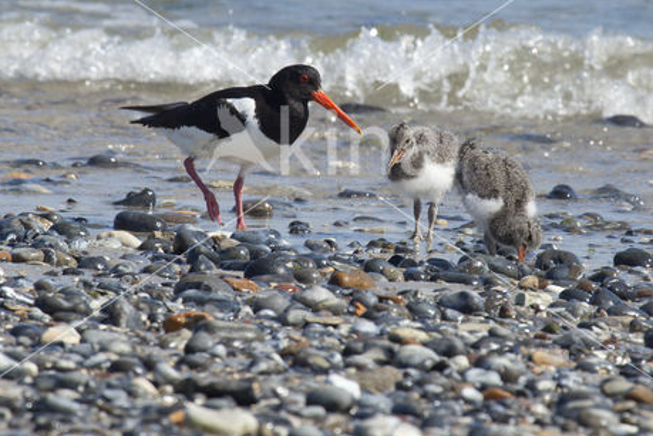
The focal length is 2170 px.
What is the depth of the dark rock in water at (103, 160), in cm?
1684.4
